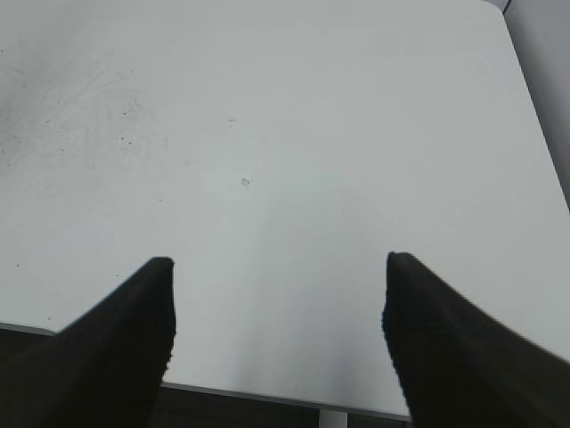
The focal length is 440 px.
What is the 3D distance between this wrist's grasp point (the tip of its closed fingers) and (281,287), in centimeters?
23.9

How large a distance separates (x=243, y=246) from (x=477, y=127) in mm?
300

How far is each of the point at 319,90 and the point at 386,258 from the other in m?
0.219

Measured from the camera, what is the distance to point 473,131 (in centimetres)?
48.3

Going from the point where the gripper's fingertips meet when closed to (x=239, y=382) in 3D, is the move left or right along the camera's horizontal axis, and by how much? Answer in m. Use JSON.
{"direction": "left", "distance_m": 0.033}

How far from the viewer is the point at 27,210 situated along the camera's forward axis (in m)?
0.375

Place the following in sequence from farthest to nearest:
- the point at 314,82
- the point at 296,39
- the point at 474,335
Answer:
the point at 296,39, the point at 314,82, the point at 474,335

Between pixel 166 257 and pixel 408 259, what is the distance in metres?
0.282

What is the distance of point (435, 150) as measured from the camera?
1.515 ft

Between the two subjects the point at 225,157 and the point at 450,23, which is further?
the point at 450,23

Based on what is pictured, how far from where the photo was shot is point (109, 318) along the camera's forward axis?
0.086 m

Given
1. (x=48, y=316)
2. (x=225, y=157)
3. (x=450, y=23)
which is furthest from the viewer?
(x=450, y=23)

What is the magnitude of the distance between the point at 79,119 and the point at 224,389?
0.301 metres

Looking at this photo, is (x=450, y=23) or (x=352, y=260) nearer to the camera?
(x=352, y=260)

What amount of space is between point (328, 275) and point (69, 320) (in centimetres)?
20.0

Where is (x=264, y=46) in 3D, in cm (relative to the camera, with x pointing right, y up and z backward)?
(-2.8, 18.6, -54.0)

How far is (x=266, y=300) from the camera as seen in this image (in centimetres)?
34.7

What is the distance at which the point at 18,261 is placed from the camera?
0.347m

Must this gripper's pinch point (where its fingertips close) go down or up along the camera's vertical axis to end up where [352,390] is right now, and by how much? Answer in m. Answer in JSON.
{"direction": "down", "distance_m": 0.112}

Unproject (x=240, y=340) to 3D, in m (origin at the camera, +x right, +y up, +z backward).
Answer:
(-0.035, -0.106, -0.328)

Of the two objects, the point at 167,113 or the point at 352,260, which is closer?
the point at 352,260

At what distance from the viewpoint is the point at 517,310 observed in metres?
0.362

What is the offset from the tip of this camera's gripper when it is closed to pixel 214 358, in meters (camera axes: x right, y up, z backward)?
(-0.052, -0.091, -0.197)

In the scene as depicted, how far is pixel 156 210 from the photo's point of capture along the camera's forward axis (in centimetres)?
38.7

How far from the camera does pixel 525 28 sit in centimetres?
60.6

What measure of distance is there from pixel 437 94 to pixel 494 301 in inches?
10.04

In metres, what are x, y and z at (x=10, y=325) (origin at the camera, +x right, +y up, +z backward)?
(-0.201, -0.093, -0.320)
